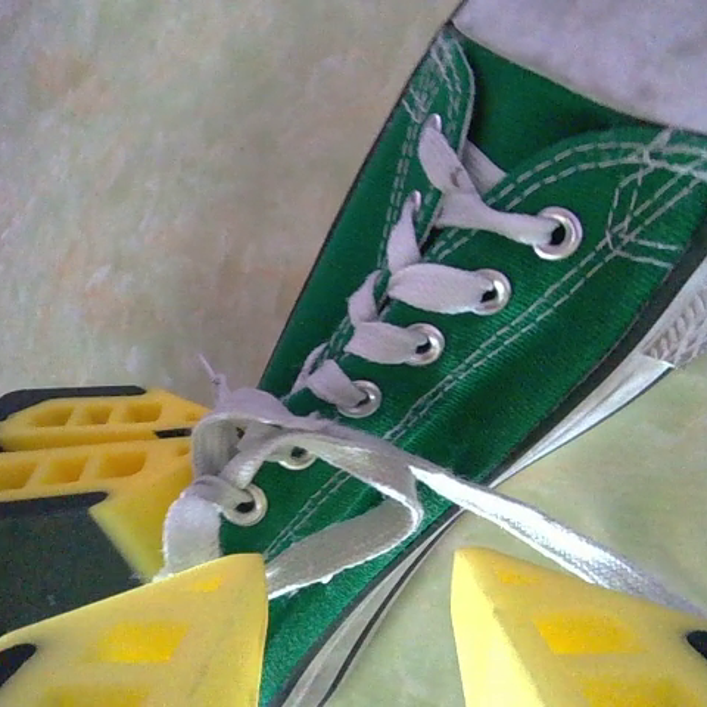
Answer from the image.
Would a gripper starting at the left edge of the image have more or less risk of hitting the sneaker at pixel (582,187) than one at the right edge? less
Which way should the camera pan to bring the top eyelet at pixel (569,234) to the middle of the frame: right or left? right
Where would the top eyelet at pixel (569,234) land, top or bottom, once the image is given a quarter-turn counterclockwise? top
